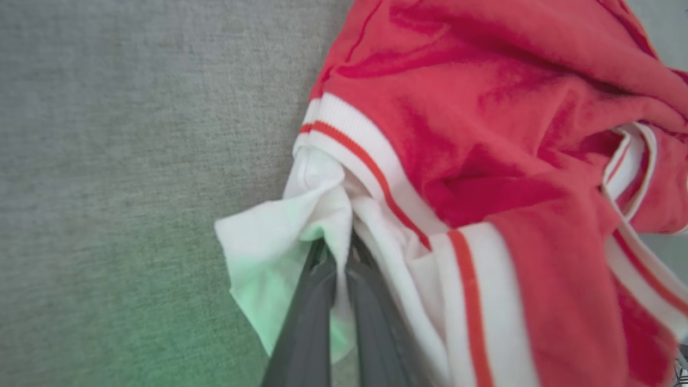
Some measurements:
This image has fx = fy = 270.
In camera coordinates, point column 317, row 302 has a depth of 6.6 cm.
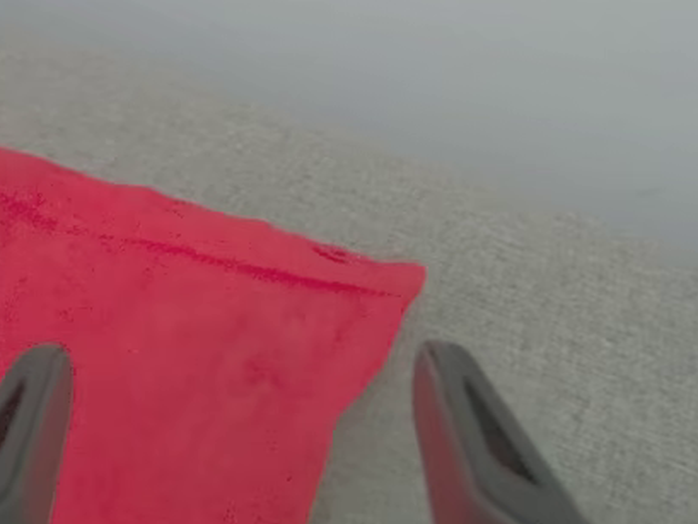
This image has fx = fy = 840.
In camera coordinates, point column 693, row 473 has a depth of 24.8 cm.
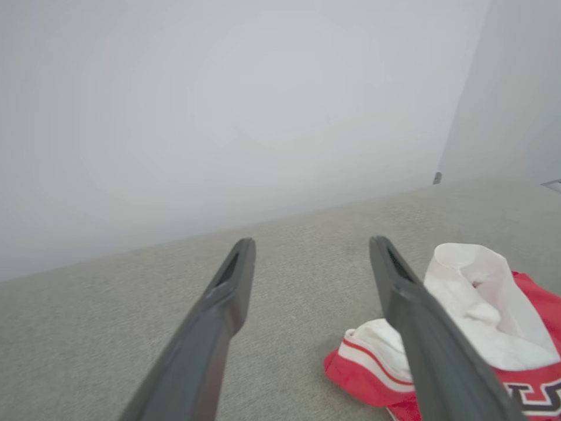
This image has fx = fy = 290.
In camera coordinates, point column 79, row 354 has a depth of 28.4 cm.
